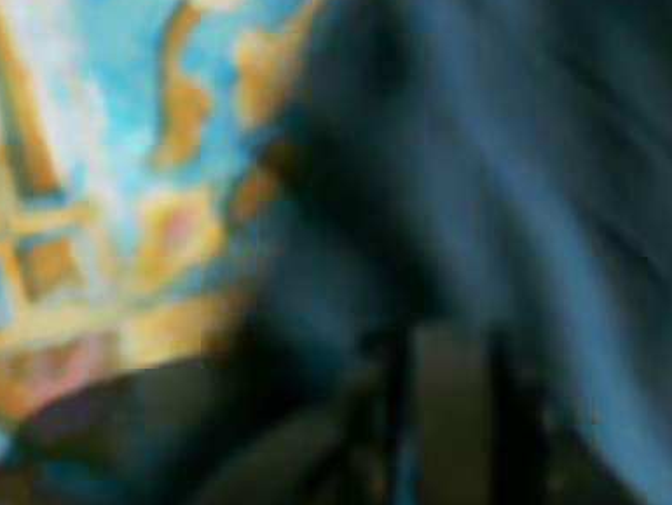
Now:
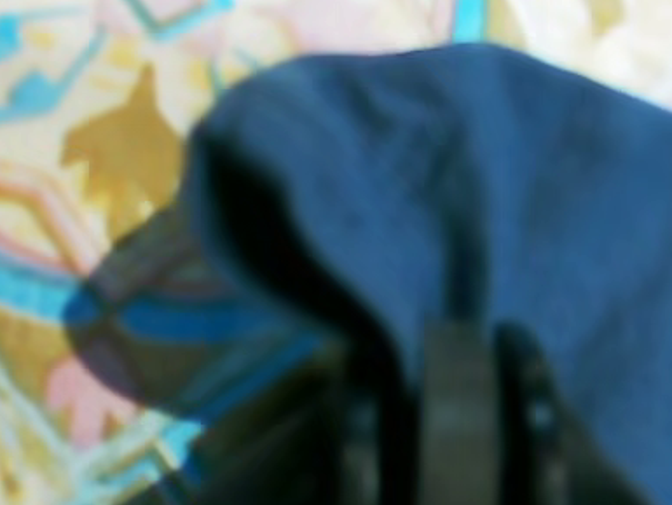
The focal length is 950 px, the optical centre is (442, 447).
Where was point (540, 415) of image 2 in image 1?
on the gripper
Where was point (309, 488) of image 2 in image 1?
on the gripper
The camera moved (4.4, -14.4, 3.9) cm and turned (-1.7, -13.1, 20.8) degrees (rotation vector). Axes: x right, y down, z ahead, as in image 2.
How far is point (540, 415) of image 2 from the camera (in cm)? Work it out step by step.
Same point in image 1: it moves with the camera, so can't triangulate
Depth ≈ 9.5 cm
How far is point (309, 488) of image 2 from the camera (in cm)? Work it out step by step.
Same point in image 1: it moves with the camera, so can't triangulate
Depth ≈ 9.4 cm
